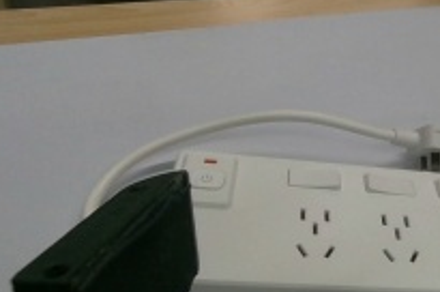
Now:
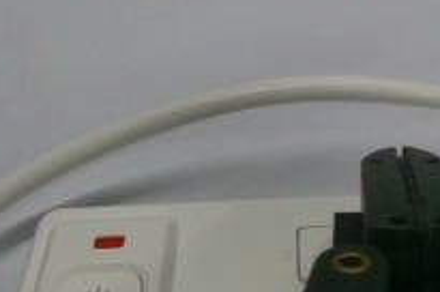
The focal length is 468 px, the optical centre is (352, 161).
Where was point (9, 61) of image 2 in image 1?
[143, 97]
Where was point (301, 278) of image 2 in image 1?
[289, 184]
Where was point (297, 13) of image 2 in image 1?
[294, 94]
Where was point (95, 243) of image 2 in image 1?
[204, 161]
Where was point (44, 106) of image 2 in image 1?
[162, 119]
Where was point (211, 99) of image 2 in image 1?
[257, 115]
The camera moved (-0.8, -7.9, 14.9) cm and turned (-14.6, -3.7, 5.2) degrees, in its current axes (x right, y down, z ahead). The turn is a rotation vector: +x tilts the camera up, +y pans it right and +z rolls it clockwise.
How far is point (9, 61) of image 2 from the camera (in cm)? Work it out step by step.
Same point in image 1: (143, 97)
Lens distortion: small
With the camera's turn undone = (143, 97) rotated by (14.6, 3.7, -5.2) degrees = (156, -9)
Shift in x = 156 - 9 = 147 px
Pixels from centre = 156 - 352 = -196 px
Depth = (focal length * move right - pixels from centre * move ahead) / shift = (468 * (-0.8) - (-196) * 14.9) / 147 = (-374.4 - (-2920.4)) / 147 = 2546 / 147 = 17.3 cm
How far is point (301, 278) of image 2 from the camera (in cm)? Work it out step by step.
Same point in image 1: (289, 184)
Lens distortion: small
With the camera's turn undone = (289, 184) rotated by (14.6, 3.7, -5.2) degrees = (316, 68)
Shift in y = 68 - 278 = -210 px
Pixels from centre = 68 - 161 = -93 px
Depth = (focal length * move down - pixels from centre * move ahead) / shift = (468 * (-7.9) - (-93) * 14.9) / (-210) = (-3697.2 - (-1385.7)) / (-210) = -2311.5 / (-210) = 11.0 cm
